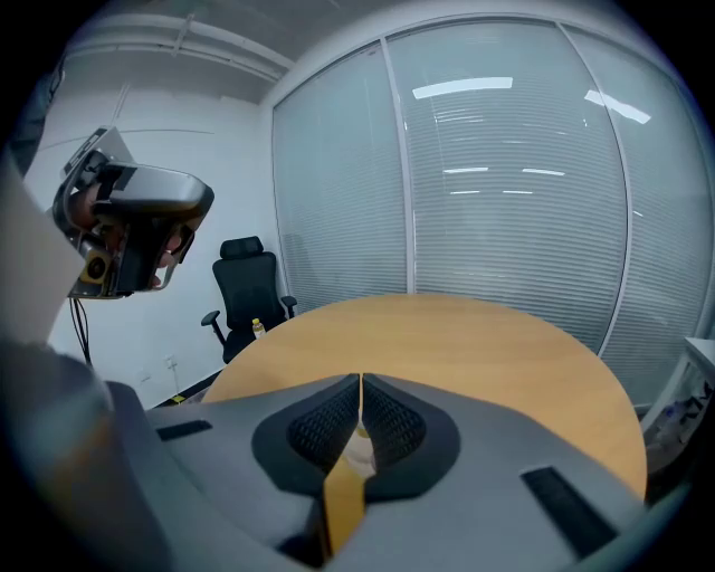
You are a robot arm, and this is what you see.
What distance separates pixel (345, 259) from the camera? Tell me briefly.
=> Roughly 102.6 cm.
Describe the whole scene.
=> A wide-angle view shows a room with white walls and a glass partition backed by blinds. A round wooden-topped table stands in the middle, with a black office chair behind it to the left. A gripper's dark jaws fill the bottom of the view, and a hand holds another grey and black device on the left.
camera to the table at (468, 334) distance pls
Answer in a sentence.
=> It's 42.3 cm away.
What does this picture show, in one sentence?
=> It shows a fisheye view from a gripper in an office-like room, with a handheld device being held up on the left.
Camera-to-pixel (337, 215) range? Tell me briefly.
=> Roughly 95.8 cm.
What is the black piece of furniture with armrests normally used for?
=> Sitting on
